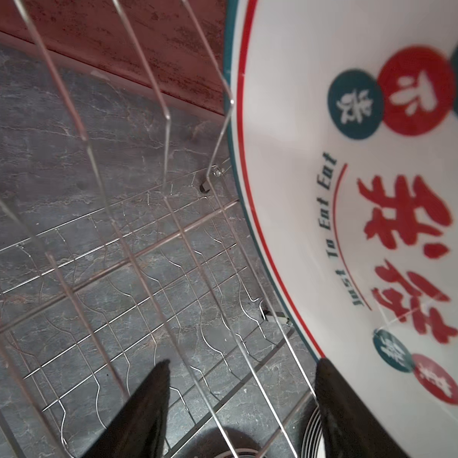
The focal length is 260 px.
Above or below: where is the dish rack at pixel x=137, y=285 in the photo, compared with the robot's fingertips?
The dish rack at pixel x=137, y=285 appears above the robot's fingertips in the photo.
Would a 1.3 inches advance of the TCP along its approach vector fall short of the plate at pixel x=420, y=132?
no
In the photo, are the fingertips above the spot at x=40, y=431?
Yes.
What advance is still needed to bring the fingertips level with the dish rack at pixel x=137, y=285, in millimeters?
229 millimeters along the approach axis.
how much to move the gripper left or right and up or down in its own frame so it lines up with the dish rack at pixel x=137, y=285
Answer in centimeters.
Move 14.4 centimeters to the left and 14.1 centimeters down.
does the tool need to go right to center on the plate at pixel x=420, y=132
yes
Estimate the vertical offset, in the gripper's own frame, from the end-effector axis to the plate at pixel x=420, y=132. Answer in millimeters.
For the arm to point straight at the plate at pixel x=420, y=132, its up/down shift in the gripper's frame is 77 millimeters up.
